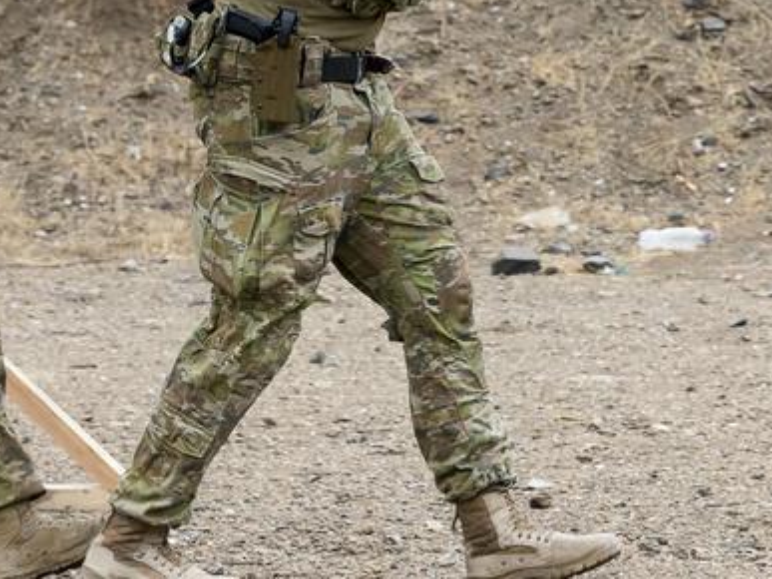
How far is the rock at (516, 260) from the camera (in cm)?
1937.5
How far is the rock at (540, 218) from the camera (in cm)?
2082.8
